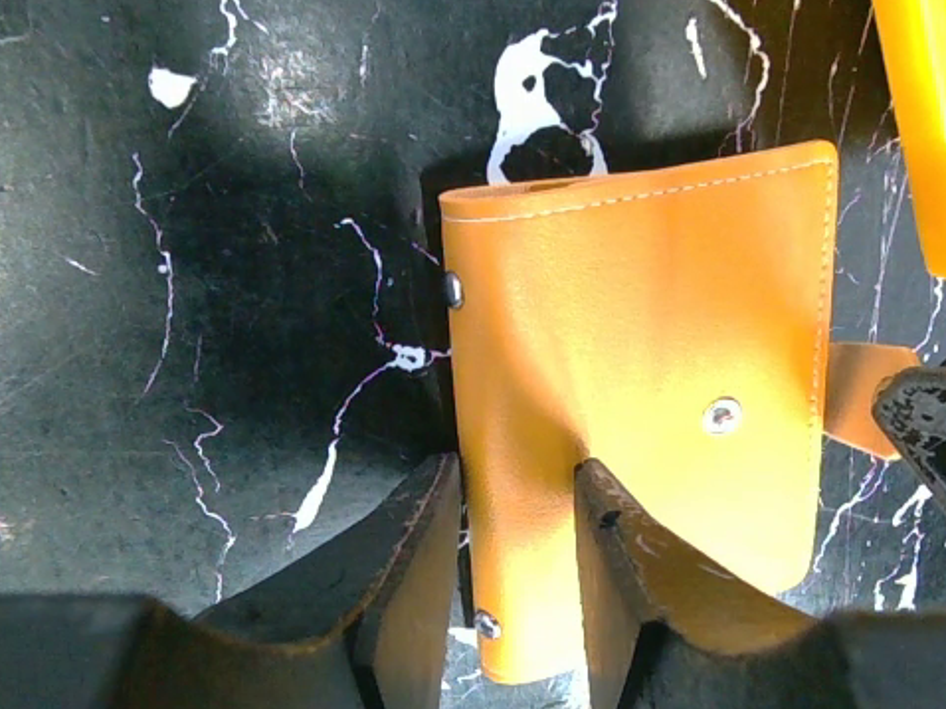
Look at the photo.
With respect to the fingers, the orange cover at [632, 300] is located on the right.
